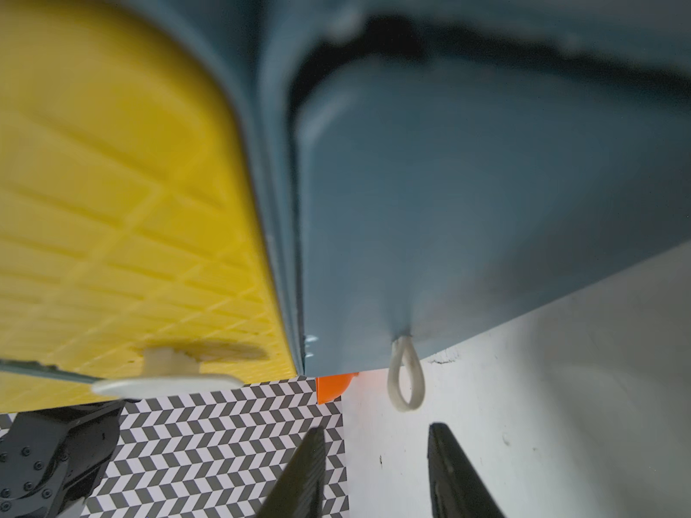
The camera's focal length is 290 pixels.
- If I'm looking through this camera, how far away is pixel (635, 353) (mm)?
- 66 millimeters
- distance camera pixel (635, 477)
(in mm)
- 66 millimeters
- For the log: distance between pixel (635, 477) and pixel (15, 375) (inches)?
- 6.5 inches
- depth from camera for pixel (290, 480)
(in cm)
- 6.7 centimeters
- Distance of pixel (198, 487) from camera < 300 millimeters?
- no
